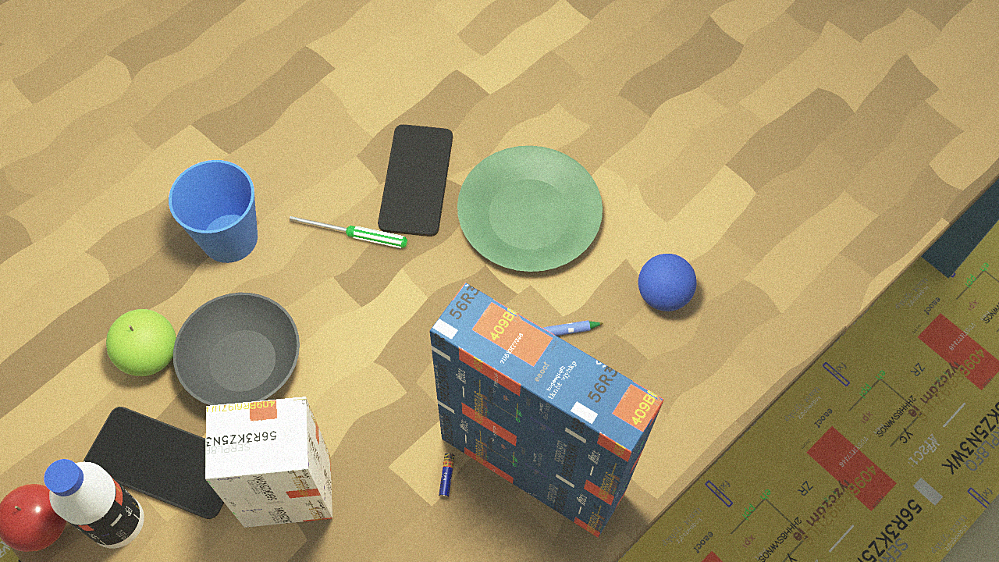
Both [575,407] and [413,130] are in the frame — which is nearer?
[575,407]

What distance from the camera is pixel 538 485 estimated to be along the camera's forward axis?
1.082 meters

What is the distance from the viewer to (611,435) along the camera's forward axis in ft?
2.827

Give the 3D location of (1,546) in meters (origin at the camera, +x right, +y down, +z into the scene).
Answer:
(-0.841, 0.449, 1.869)

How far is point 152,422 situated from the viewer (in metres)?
1.148

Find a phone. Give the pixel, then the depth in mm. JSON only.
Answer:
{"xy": [155, 460], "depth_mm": 1130}

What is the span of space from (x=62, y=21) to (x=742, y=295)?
0.901 metres

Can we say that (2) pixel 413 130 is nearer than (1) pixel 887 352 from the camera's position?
Yes

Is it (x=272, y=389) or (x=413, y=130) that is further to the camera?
(x=413, y=130)

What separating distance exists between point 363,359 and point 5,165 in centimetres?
49.5

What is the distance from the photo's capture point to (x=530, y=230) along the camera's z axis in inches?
49.56

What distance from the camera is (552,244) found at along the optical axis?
1.251 meters

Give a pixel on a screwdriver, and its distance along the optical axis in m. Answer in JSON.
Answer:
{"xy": [360, 233], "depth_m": 1.244}

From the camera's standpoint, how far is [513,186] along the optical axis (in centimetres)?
128.4

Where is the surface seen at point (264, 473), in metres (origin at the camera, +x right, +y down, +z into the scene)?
(-0.203, 0.167, 0.957)

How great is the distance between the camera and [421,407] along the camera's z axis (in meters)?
1.168

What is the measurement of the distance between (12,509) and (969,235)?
1.638m

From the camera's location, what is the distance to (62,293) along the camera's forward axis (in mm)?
1222

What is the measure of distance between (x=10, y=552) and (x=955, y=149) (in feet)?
5.238
